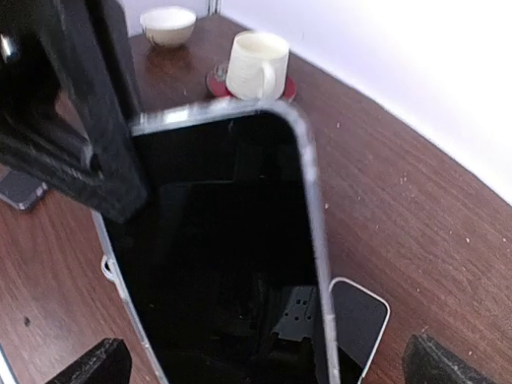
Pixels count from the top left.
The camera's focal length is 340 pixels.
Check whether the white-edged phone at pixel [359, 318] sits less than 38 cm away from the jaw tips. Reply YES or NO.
YES
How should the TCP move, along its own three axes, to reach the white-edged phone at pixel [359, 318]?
right by 10.1 cm, down by 17.2 cm and forward by 17.5 cm
